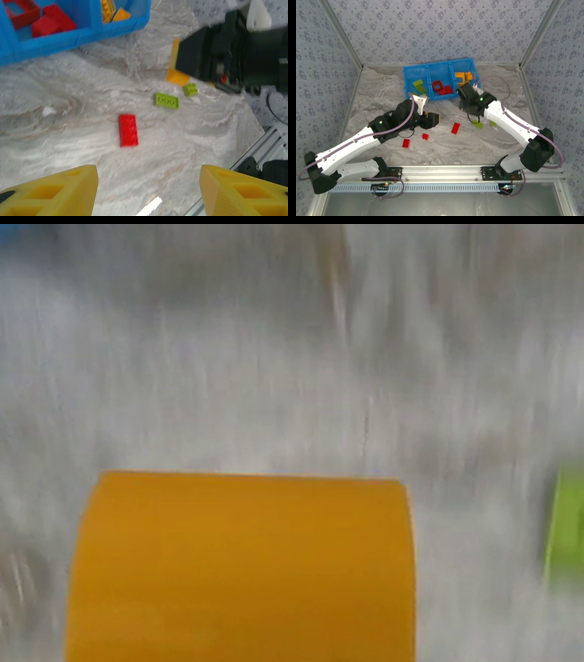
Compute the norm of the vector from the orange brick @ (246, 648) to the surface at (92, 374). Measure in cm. Around 21.6 cm.
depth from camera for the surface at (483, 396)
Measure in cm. Around 24.6 cm.
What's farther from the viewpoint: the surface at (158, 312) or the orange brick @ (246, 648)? The surface at (158, 312).
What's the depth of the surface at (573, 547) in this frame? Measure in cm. Around 23.0 cm.
